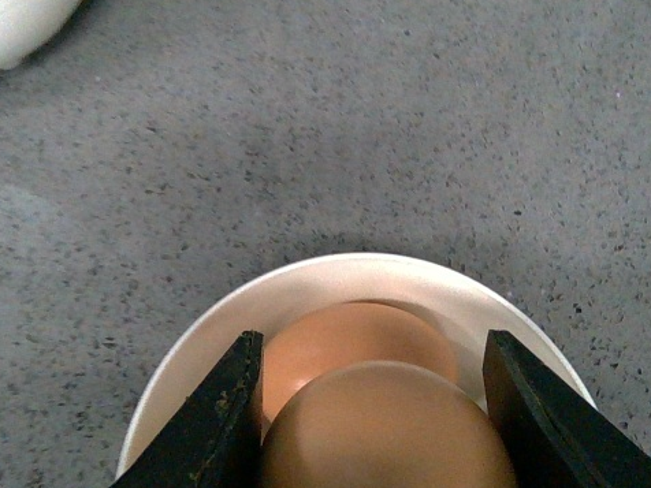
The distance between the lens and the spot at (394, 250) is 0.205 meters.
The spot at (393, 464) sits 0.077 meters from the camera.
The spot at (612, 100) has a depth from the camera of 0.237 meters.
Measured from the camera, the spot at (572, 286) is 0.198 meters away.
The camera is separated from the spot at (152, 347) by 0.189 meters.
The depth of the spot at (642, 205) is 0.213 meters.
